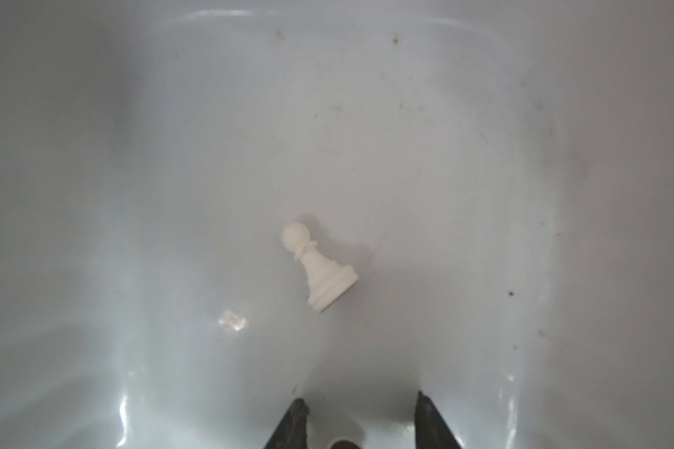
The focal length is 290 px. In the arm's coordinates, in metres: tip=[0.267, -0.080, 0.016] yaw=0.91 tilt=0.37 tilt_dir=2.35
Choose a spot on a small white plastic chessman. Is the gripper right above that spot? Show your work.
Small white plastic chessman: pixel (331, 276)
Spot straight below the gripper: (359, 405)
Error right in the picture ~ -0.009 m
Error up in the picture ~ 0.042 m
Picture right, in the arm's axes = (cos(yaw), sin(yaw)) = (cos(0.91), sin(0.91)) = (0.614, 0.790)
Picture up, in the arm's axes = (-sin(yaw), cos(yaw)) = (-0.790, 0.614)
Move = error right * picture right + error up * picture up = -0.009 * (0.614, 0.790) + 0.042 * (-0.790, 0.614) = (-0.039, 0.019) m
Goal = tip + move = (0.267, -0.080) + (-0.039, 0.019) = (0.228, -0.061) m
Length of the move = sqrt((-0.039)**2 + 0.019**2) = 0.043 m
Lined up (within 0.02 m)? 0.043 >= 0.02, so no
